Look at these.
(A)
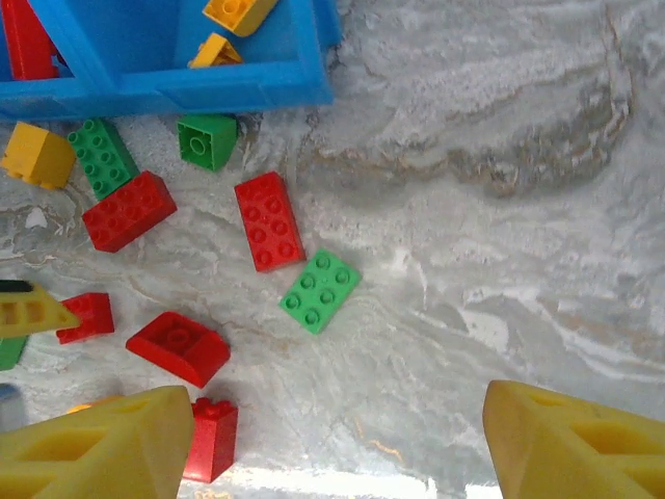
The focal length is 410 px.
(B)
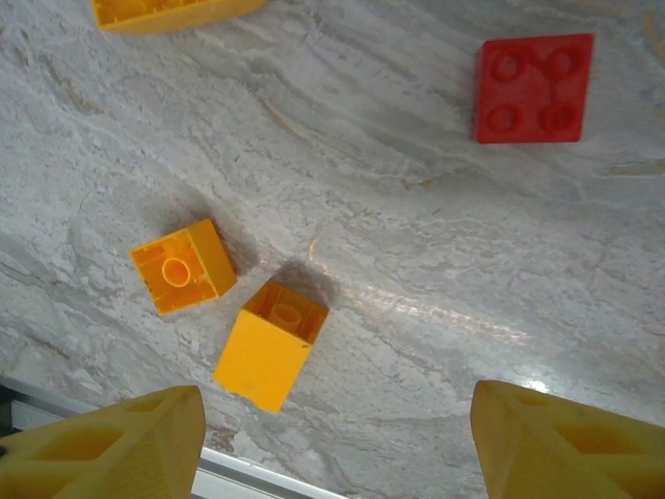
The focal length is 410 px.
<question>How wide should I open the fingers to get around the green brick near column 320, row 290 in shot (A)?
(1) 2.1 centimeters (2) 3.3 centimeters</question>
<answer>(2)</answer>
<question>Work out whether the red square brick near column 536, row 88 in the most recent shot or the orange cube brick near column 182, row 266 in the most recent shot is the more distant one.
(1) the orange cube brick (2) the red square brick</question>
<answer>(1)</answer>
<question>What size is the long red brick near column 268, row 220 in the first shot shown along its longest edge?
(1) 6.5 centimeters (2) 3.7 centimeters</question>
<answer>(1)</answer>
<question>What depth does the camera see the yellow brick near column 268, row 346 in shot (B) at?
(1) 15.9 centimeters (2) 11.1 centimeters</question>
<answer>(1)</answer>
